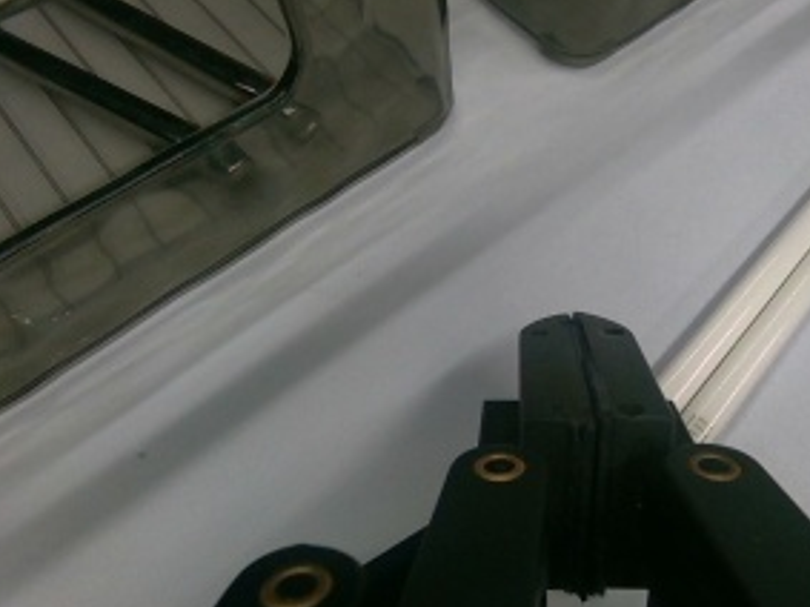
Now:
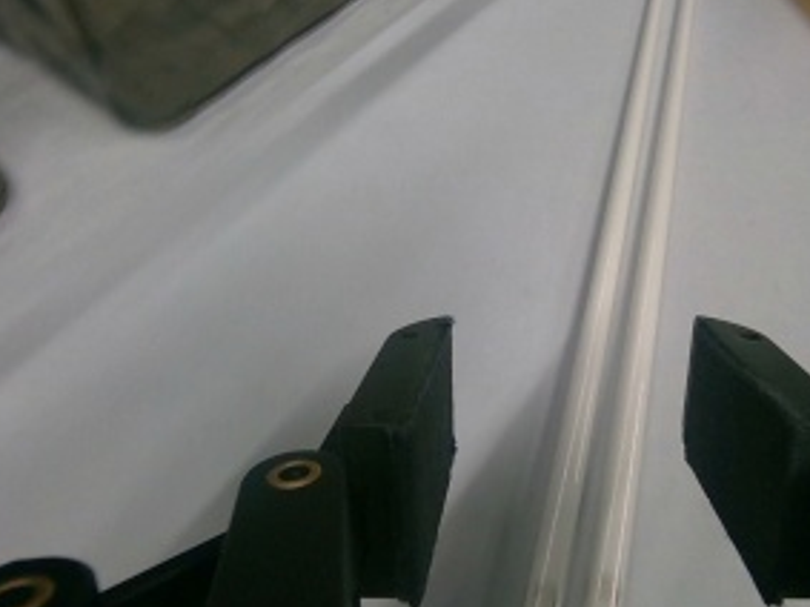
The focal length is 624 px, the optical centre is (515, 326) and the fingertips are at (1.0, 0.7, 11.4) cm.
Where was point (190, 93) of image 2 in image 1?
[613, 32]
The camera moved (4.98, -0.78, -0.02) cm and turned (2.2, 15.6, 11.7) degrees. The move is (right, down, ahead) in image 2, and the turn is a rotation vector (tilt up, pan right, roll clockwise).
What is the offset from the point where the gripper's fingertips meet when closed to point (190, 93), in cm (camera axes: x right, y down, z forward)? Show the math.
Match in image 1: (613, 32)
Lens distortion: small
Corrected for the turn = (613, 32) rotated by (-2.2, -15.6, -11.7) degrees = (384, 62)
Shift in x = 384 - 190 = 194 px
Pixels from centre = 384 - 515 = -131 px
Depth = (focal length * move right - pixels from centre * move ahead) / shift = (624 * 4.98 - (-131) * (-0.02)) / 194 = (3107.52 - 2.62) / 194 = 3104.9 / 194 = 16.0 cm
Right of the camera = (x - centre x) * depth / focal length = (190 - 515) * 16.0 / 624 = -8.3 cm
Down from the camera = (y - centre y) * depth / focal length = (93 - 326) * 16.0 / 624 = -6.0 cm
From the fingertips = (right, down, depth) - fingertips = (-8.3, -6.0, 16.0) - (1.0, 0.7, 11.4) = (-9.3, -6.7, 4.6) cm
Between the fingers? no
